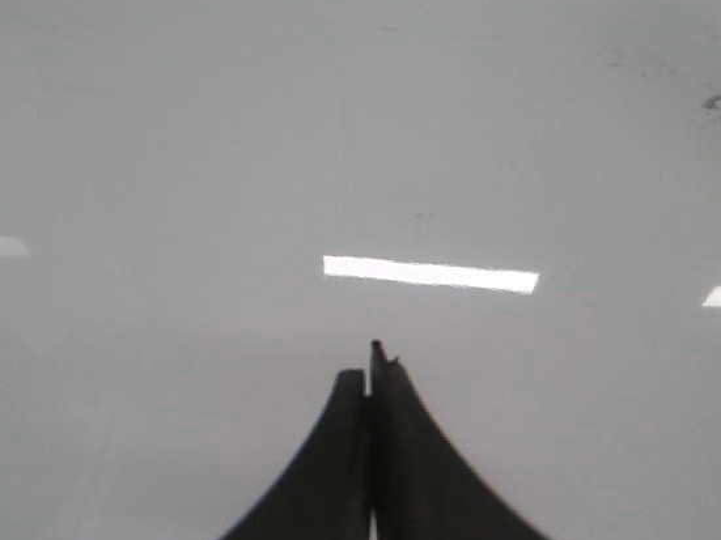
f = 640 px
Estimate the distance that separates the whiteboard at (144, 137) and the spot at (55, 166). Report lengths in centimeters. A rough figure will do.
5 cm
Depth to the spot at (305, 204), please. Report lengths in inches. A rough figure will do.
13 in
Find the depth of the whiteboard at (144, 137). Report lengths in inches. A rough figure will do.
13 in
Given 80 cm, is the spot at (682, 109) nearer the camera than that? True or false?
true
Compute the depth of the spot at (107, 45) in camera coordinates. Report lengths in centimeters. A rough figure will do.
35 cm
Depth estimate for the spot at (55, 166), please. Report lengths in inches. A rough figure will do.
13 in
